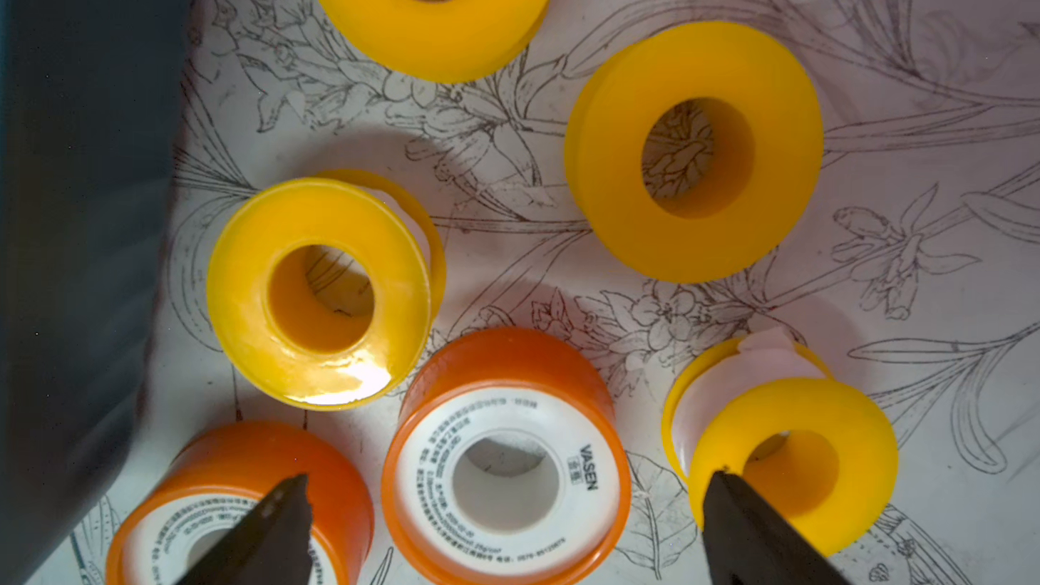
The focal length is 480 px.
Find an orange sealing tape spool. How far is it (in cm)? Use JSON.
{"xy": [508, 464], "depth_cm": 14.9}
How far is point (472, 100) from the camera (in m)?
0.14
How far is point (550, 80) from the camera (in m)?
0.14
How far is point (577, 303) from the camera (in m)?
0.15
